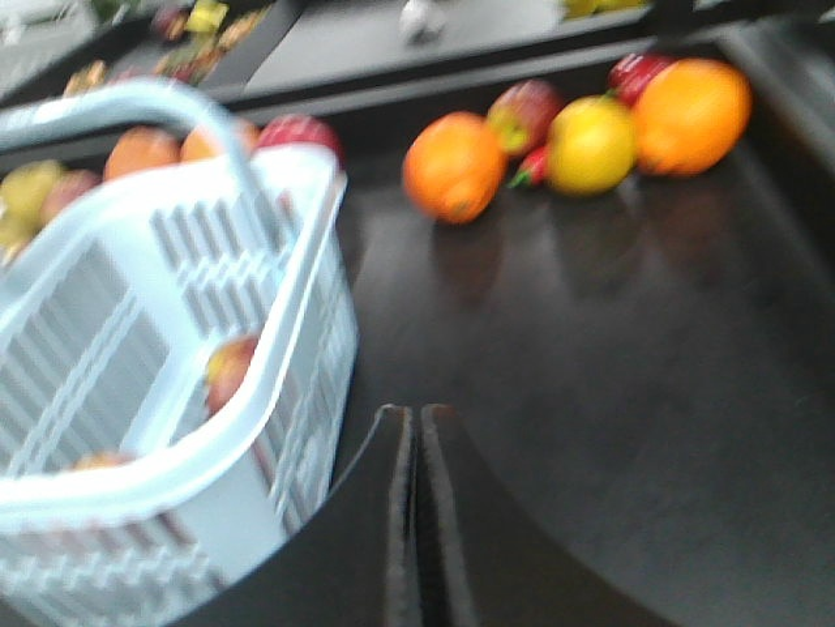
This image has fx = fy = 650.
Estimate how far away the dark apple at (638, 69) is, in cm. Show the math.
Physical size ≈ 5.8 cm
Edges: (616, 93), (652, 55)
Size in the image = √((652 − 616)² + (93 − 55)²) = 52 px
Distance from the camera = focal length × physical size ÷ size in the image = 650 × 5.8 ÷ 52 = 72.5 cm
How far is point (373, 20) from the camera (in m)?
1.308
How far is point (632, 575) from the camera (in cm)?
32.5
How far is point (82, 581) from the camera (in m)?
0.305
